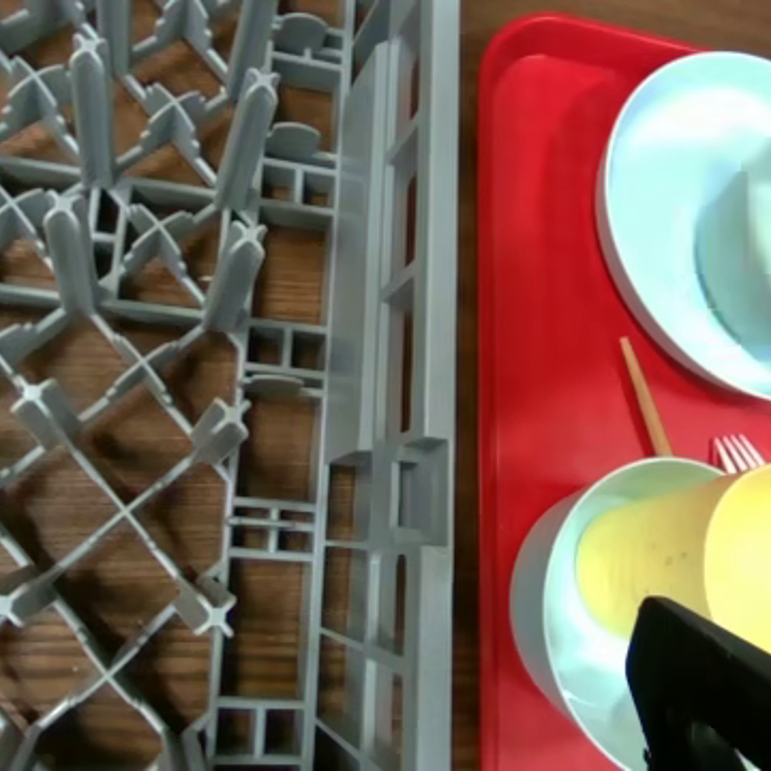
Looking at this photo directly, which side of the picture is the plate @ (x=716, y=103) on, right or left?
Right
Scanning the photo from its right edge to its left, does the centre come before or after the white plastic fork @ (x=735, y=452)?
After
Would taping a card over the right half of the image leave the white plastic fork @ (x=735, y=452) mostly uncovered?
No
